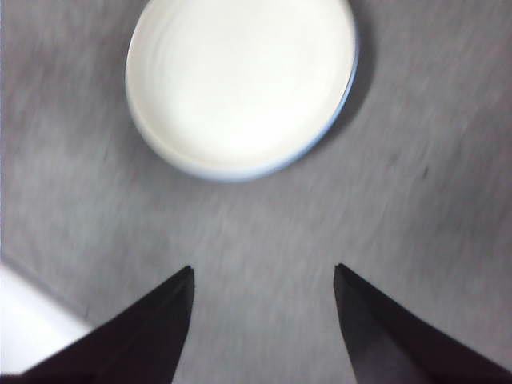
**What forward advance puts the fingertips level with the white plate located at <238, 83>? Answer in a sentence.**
To be level with the white plate located at <238, 83>, the gripper must still advance 235 millimeters.

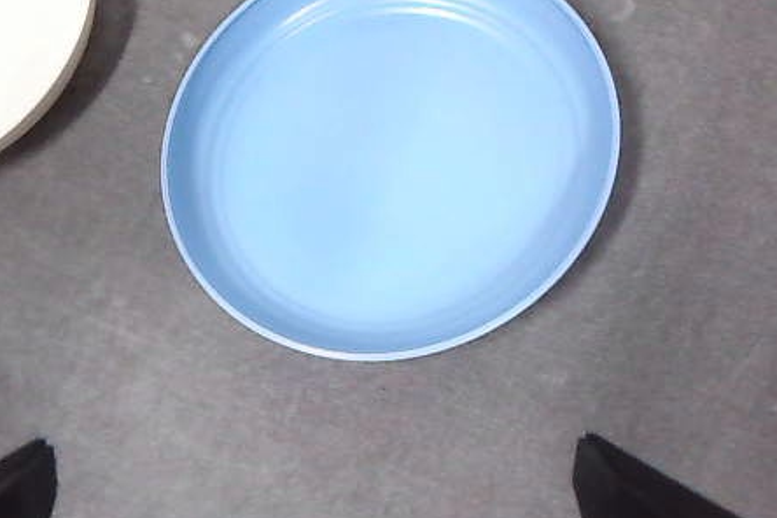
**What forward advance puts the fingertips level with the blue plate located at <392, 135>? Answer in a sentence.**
To be level with the blue plate located at <392, 135>, the gripper must still advance 262 millimeters.

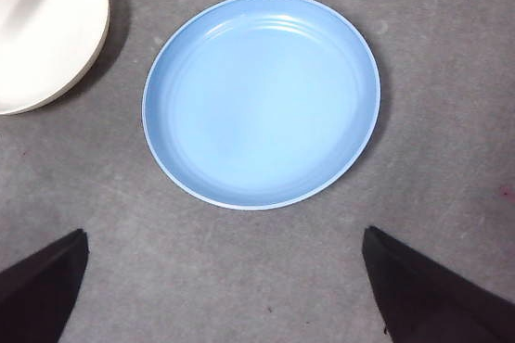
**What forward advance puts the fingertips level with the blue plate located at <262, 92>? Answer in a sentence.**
To be level with the blue plate located at <262, 92>, the gripper must still advance 261 millimeters.

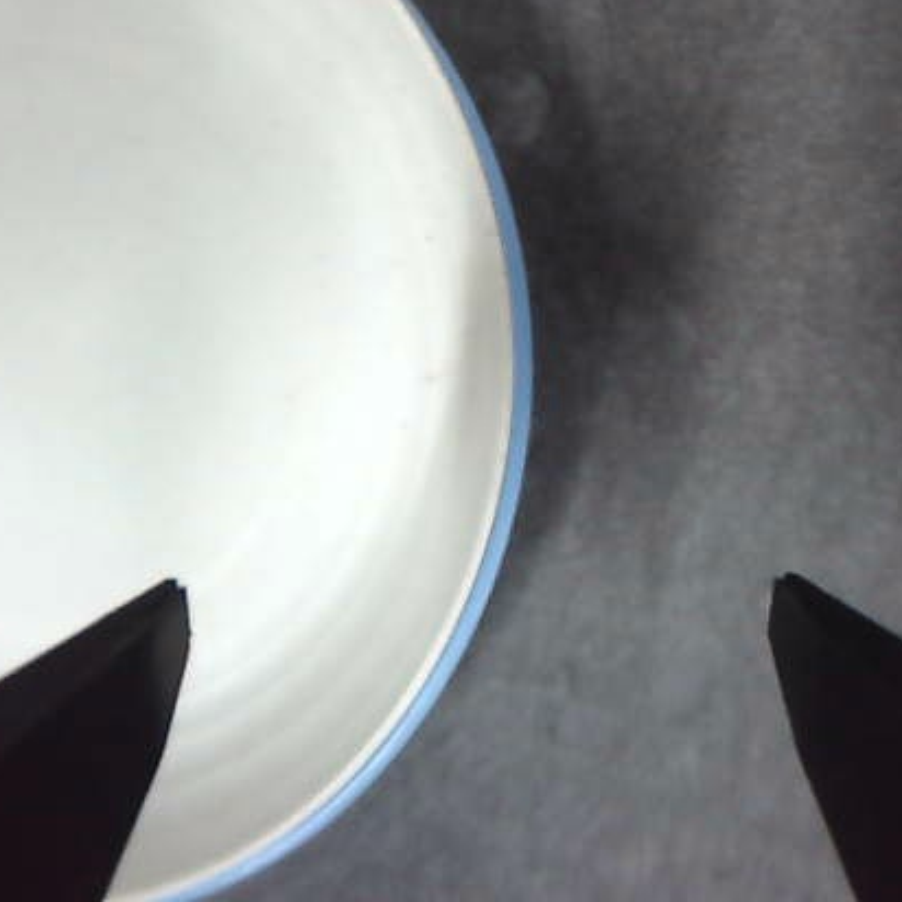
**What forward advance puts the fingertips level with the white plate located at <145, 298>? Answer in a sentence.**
To be level with the white plate located at <145, 298>, the gripper must still advance 85 millimeters.

